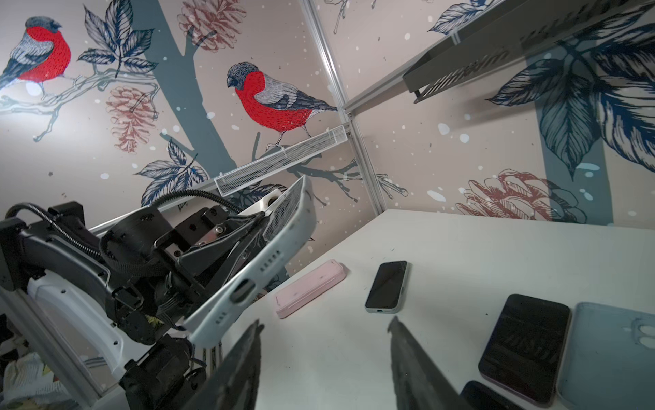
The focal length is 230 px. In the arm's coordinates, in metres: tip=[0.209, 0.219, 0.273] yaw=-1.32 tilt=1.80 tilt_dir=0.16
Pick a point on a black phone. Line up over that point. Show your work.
Black phone: at (522, 356)
Spot straight below the gripper: (327, 333)
Offset right in the picture ≈ 0.172 m
Offset up in the picture ≈ 0.168 m, ignoring height (the point only appears below the landing spot because of the viewpoint)
Picture right, in the arm's axes = (cos(yaw), sin(yaw)) = (cos(-1.32), sin(-1.32)) = (0.248, -0.969)
Picture up, in the arm's axes = (-sin(yaw), cos(yaw)) = (0.969, 0.248)
Move = offset right × picture right + offset up × picture up = 0.172 × (0.248, -0.969) + 0.168 × (0.969, 0.248) = (0.205, -0.125) m
New position = tip + move = (0.209, 0.219) + (0.205, -0.125) = (0.414, 0.094) m
Distance to move = √(0.205² + (-0.125)²) = 0.240 m
Lined up to begin with (within 0.02 m)? 0.240 ≥ 0.02, so no
